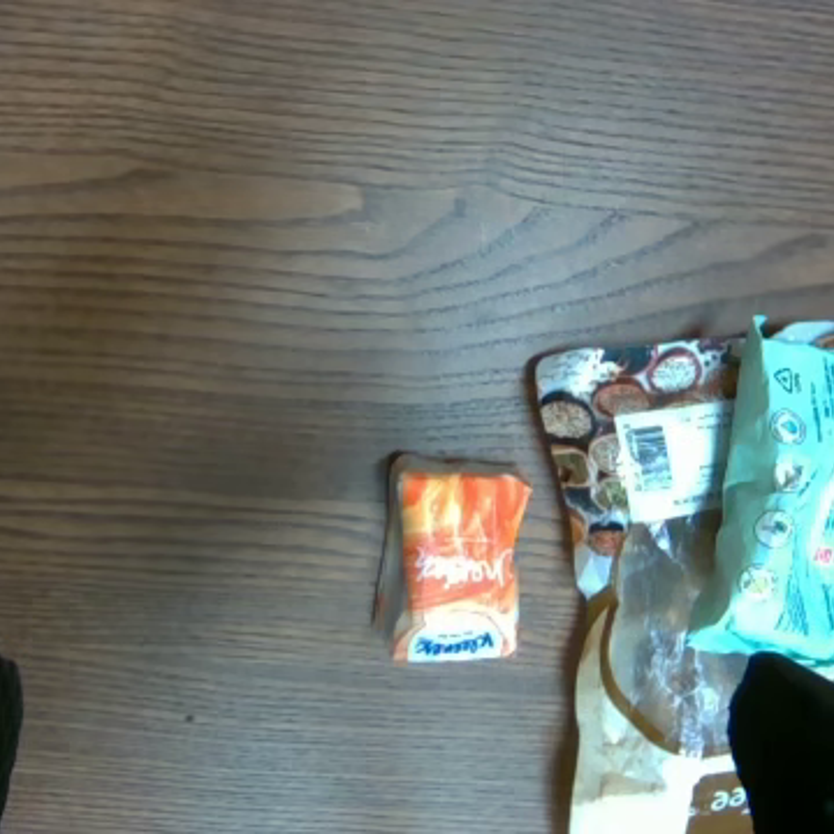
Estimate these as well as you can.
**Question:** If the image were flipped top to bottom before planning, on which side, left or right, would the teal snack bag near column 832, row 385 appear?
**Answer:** right

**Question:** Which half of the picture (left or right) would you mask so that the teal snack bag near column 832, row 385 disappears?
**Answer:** right

